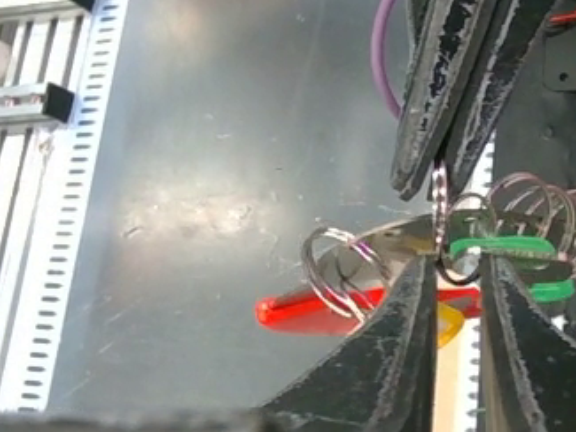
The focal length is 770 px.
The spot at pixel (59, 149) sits twenty-eight inches from the camera.
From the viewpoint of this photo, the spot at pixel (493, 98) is five inches away.
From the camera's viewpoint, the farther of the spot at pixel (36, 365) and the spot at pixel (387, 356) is the spot at pixel (36, 365).
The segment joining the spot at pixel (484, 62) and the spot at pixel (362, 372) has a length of two inches.
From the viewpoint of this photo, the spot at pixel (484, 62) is five inches away.
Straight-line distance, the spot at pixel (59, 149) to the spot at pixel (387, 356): twenty-six inches.
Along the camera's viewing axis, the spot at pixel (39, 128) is twenty-nine inches out.
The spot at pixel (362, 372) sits four inches from the camera.
